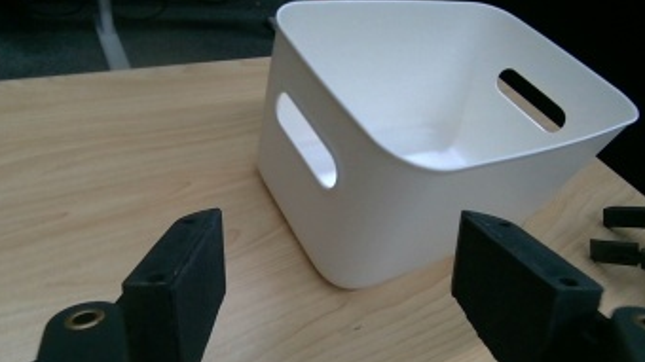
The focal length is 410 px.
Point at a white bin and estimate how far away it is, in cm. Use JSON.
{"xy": [431, 144], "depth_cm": 47.5}
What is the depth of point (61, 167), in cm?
34.1
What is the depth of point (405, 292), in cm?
34.2
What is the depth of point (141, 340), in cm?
7.1
